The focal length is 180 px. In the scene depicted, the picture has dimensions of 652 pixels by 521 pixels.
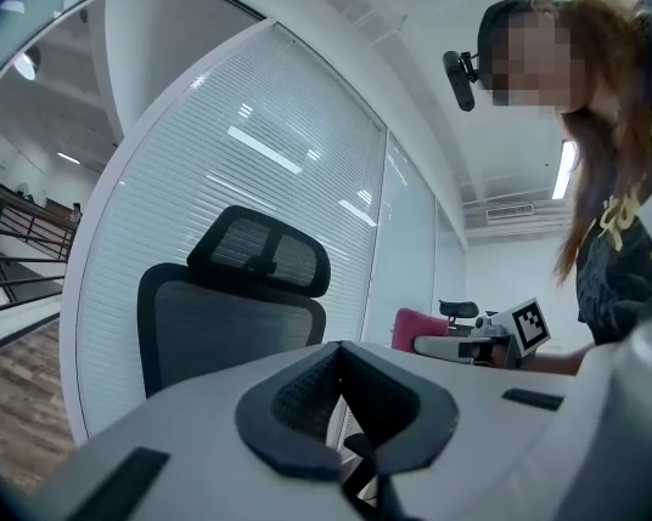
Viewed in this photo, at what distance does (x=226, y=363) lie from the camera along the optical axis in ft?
1.324

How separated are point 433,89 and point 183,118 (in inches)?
99.62

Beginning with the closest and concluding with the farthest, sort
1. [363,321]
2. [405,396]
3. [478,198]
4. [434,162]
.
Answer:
[405,396] → [363,321] → [434,162] → [478,198]

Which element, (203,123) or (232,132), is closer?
(203,123)

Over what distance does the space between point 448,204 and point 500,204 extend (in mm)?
1577

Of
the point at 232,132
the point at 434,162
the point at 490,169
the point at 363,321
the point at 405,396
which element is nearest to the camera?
the point at 405,396

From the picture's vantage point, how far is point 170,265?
0.353 metres

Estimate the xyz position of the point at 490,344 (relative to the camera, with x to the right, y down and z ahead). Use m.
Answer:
(0.194, 0.105, 0.163)

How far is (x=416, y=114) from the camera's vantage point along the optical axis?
166.3cm

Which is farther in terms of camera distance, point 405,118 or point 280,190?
point 405,118

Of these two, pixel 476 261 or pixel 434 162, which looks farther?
pixel 476 261

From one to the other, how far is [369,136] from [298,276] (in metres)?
1.098

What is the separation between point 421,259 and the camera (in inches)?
57.17

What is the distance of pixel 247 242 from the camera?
42.2 cm

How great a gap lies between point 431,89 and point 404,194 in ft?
5.316

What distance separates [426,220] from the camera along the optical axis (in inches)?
62.63

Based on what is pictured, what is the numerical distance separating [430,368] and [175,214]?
0.622m

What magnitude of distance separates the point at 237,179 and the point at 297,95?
0.572 m

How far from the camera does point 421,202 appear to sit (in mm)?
1529

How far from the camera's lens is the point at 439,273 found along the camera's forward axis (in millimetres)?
1800

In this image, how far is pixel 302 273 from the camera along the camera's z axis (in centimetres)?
50.9

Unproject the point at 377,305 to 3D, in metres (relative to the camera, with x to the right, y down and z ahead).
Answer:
(0.288, 0.256, 0.997)

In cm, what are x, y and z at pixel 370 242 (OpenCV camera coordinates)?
(24.5, -10.0, 98.9)
